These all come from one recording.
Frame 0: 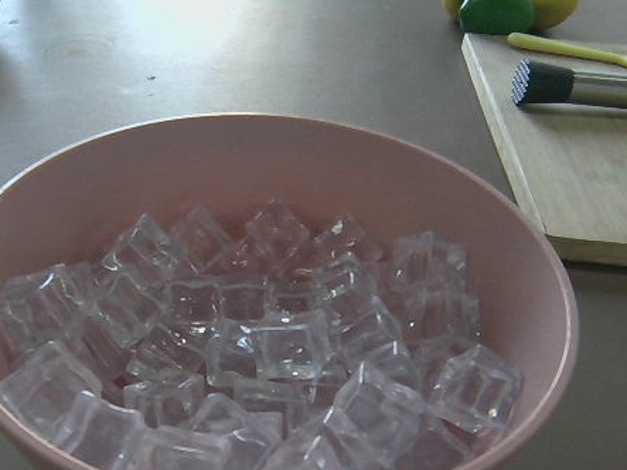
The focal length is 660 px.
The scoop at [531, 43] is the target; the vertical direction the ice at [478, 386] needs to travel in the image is up.
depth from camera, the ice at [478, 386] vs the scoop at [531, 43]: closer
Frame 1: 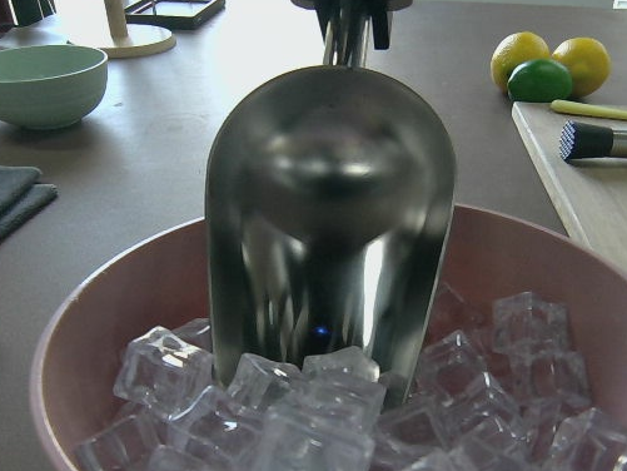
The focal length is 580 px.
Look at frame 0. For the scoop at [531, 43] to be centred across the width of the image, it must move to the left.
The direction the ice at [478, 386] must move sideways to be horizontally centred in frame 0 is left.
